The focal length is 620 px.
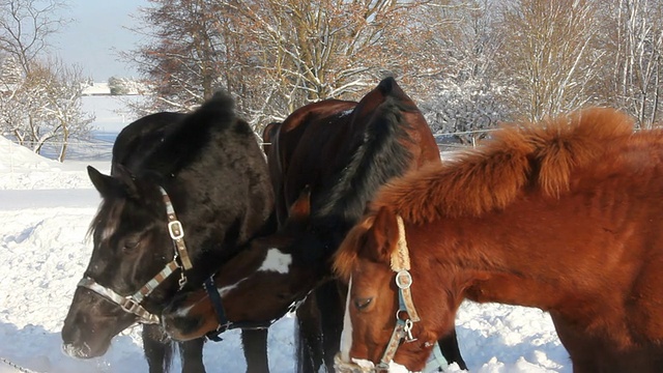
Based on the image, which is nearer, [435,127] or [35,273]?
[35,273]

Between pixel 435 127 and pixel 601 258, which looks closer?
pixel 601 258

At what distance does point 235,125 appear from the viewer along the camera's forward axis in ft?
14.0

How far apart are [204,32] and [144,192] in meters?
15.5

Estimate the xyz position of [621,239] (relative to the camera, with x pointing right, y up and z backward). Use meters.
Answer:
(1.01, -0.19, -2.17)

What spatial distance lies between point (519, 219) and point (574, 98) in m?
15.5

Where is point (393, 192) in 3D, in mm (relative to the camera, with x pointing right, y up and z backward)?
(227, -21, -2303)

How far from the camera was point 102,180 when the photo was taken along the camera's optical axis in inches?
132

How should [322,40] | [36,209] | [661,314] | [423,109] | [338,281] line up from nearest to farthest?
[661,314] < [338,281] < [36,209] < [322,40] < [423,109]

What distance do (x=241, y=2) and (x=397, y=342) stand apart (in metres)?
12.8

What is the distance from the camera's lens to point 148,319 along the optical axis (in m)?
3.50

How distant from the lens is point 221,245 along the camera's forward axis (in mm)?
3818

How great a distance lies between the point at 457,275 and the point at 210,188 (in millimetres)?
2058

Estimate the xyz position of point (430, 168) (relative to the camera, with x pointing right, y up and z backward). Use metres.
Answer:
(0.37, 0.07, -2.36)

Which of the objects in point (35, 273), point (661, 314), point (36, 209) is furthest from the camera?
point (36, 209)

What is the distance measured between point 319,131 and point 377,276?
225 cm

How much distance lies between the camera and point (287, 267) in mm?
3059

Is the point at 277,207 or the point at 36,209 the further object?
the point at 36,209

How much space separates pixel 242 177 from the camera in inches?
163

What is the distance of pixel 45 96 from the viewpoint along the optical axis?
28078 mm

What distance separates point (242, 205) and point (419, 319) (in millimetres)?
2126

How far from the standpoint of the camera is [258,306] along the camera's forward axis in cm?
312

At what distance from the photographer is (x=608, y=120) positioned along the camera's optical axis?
7.63 ft
